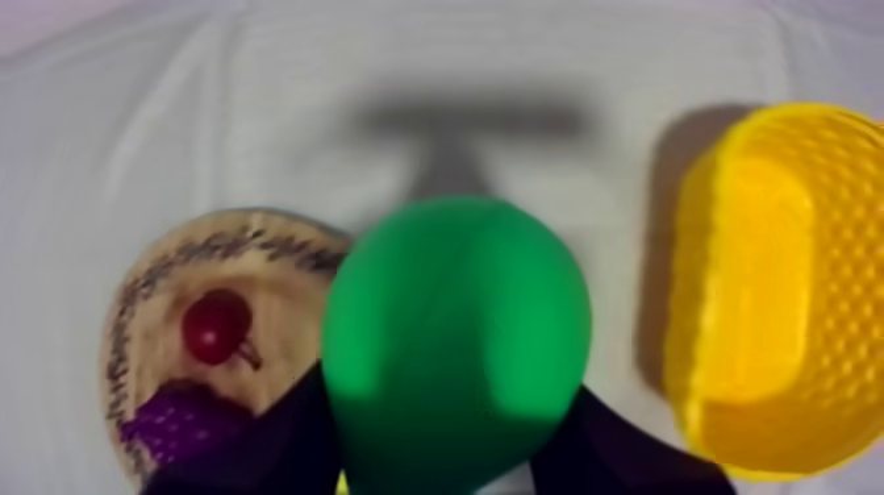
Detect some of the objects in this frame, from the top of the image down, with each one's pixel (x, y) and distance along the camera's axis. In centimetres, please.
round wooden plate: [284, 265], 34.7 cm
red toy cherry: [216, 327], 30.5 cm
yellow plastic basket: [774, 370], 33.9 cm
purple toy grapes: [182, 419], 31.4 cm

